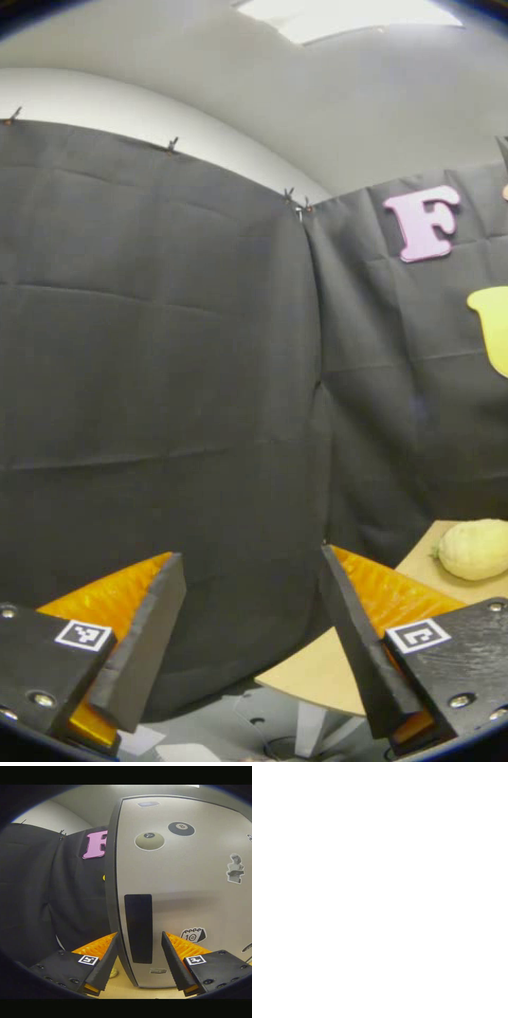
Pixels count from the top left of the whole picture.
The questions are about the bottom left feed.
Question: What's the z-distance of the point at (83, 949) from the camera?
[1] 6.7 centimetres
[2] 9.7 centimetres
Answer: [2] 9.7 centimetres

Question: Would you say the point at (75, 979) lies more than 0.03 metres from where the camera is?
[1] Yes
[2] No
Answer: [1] Yes

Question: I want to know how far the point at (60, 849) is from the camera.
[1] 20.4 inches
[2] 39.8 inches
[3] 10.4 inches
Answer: [1] 20.4 inches

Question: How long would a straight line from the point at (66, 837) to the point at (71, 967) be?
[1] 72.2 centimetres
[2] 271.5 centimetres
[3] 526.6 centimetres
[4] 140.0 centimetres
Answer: [1] 72.2 centimetres

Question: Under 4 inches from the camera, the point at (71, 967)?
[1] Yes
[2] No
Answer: [1] Yes

